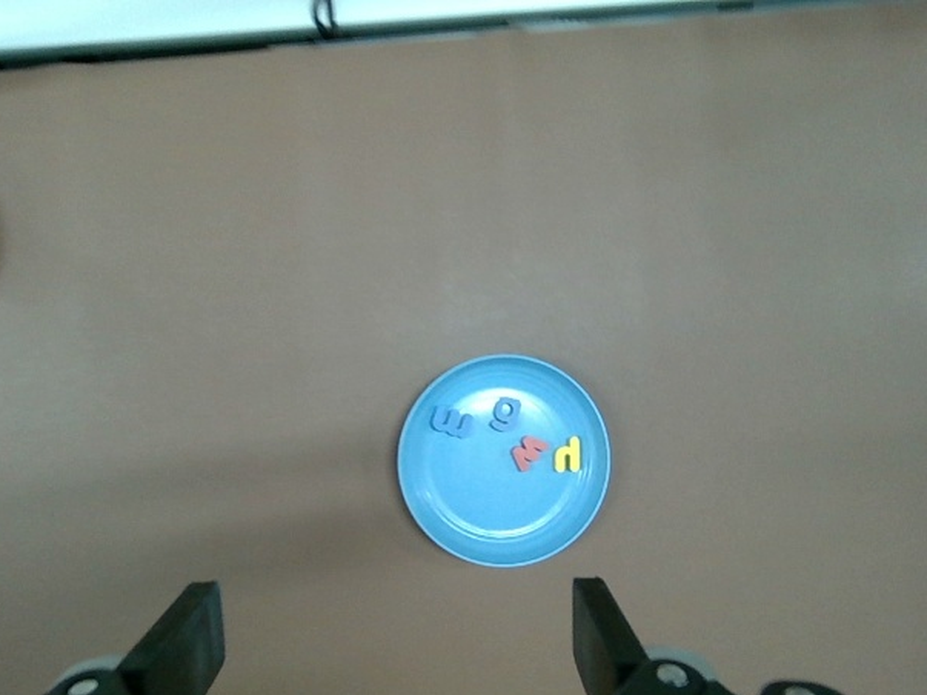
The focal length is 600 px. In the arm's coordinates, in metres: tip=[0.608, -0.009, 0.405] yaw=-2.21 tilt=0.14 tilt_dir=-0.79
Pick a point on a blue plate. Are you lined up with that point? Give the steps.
Blue plate: at (505, 442)
Where the gripper would land: (415, 443)
Error right in the image ≈ 0.086 m
Error up in the image ≈ -0.002 m
Image right, in the arm's axes = (cos(yaw), sin(yaw)) = (cos(-2.21), sin(-2.21)) = (-0.597, -0.803)
Image up, in the arm's axes = (-sin(yaw), cos(yaw)) = (0.803, -0.597)
Move = error right × image right + error up × image up = 0.086 × (-0.597, -0.803) + (-0.002) × (0.803, -0.597) = (-0.053, -0.068) m
New position = tip + move = (0.608, -0.009) + (-0.053, -0.068) = (0.555, -0.077) m
Distance to move = √((-0.053)² + (-0.068)²) = 0.086 m
Lined up (within 0.02 m)? 0.086 ≥ 0.02, so no
